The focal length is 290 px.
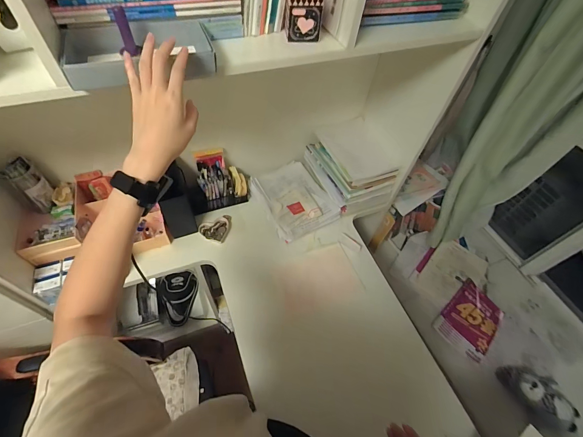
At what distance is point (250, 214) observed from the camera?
1.057m

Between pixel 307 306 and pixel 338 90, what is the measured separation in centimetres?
81.1

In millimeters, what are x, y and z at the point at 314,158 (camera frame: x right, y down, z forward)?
(86, -232, 1130)

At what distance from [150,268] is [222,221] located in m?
0.281

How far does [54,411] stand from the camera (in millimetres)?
223

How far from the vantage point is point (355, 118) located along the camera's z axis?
45.87 inches

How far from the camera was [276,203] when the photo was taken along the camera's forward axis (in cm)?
106.1

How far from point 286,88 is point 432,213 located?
877mm

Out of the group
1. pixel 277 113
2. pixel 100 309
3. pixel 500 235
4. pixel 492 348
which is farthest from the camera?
pixel 500 235

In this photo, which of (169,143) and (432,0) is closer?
(169,143)

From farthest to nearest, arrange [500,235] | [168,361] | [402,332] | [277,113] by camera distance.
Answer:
[500,235]
[277,113]
[168,361]
[402,332]

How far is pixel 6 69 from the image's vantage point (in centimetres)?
44.8

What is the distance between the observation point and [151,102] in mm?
375

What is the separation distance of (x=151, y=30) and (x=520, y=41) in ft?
4.069

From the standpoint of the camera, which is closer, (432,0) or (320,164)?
(432,0)

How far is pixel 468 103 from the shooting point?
1392 mm

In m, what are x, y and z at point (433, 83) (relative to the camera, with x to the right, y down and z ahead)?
(0.400, -0.382, 0.842)

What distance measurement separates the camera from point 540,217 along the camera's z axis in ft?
6.443

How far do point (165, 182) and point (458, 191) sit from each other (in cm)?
125.0

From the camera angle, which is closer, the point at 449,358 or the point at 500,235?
the point at 449,358

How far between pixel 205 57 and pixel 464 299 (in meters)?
1.479

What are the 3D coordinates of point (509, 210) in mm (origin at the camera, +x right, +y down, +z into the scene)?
(1711, -70, 2377)

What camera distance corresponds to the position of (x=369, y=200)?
1086mm
